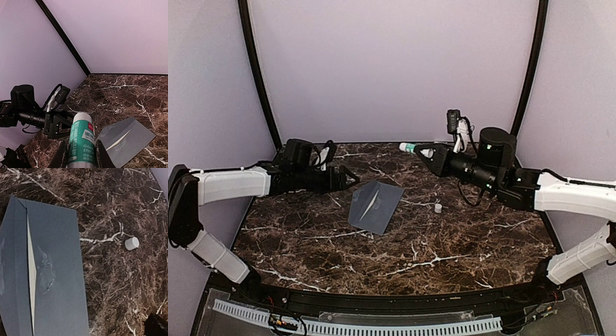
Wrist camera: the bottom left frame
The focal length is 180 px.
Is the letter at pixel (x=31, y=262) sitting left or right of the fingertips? Left
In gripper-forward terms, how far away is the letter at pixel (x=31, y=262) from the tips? Approx. 5.6 inches
